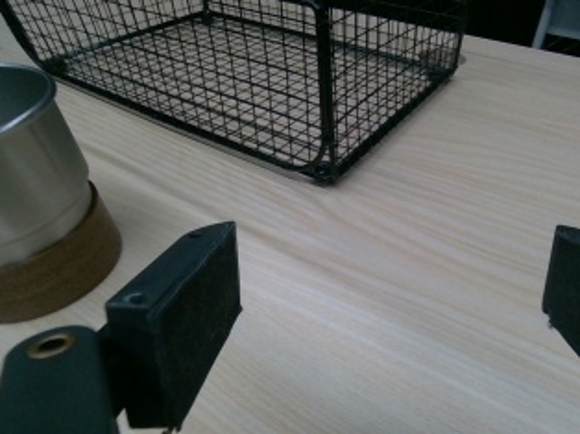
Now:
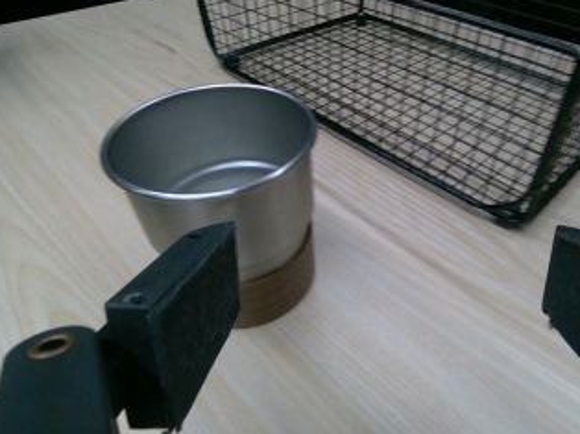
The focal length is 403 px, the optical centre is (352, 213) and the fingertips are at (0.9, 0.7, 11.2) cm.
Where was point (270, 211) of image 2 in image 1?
[13, 169]
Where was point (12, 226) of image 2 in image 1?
out of view
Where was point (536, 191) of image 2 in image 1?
[329, 143]
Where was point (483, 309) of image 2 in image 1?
[291, 261]
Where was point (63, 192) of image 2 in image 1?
out of view
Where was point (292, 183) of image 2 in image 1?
[30, 141]
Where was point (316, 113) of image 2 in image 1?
[142, 106]
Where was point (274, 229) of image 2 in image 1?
[27, 192]
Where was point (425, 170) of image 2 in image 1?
[246, 144]
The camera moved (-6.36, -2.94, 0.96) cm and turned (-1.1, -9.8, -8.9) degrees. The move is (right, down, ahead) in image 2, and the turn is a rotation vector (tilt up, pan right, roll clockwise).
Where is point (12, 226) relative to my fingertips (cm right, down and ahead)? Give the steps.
In image 1: out of view, so can't triangulate
Depth ≈ 22.8 cm
Right of the camera ≈ -19.5 cm
Down from the camera ≈ 0.7 cm
From the fingertips = (right, down, depth) - fingertips = (-19.5, 0.7, 22.8) - (0.9, 0.7, 11.2) = (-20.4, 0.0, 11.6) cm
Between the fingers? no
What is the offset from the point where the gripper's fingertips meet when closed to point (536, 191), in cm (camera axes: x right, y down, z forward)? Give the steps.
In image 1: (329, 143)
Lens distortion: small
With the camera's turn undone = (329, 143) rotated by (1.1, 9.8, 8.9) degrees = (410, 137)
Disparity in x = 410 - 536 = -126 px
Pixels from centre = 410 - 352 = 58 px
Depth = (focal length × move right - pixels from centre × move ahead) / disparity = (403 × (-6.36) - 58 × 0.96) / (-126) = (-2563.08 - 55.68) / (-126) = -2618.76 / (-126) = 20.8 cm
Right of the camera = (x - centre x) × depth / focal length = (536 - 352) × 20.8 / 403 = 9.5 cm
Down from the camera = (y - centre y) × depth / focal length = (191 - 213) × 20.8 / 403 = -1.1 cm
From the fingertips = (right, down, depth) - fingertips = (9.5, -1.1, 20.8) - (0.9, 0.7, 11.2) = (8.6, -1.8, 9.6) cm
Between the fingers? no
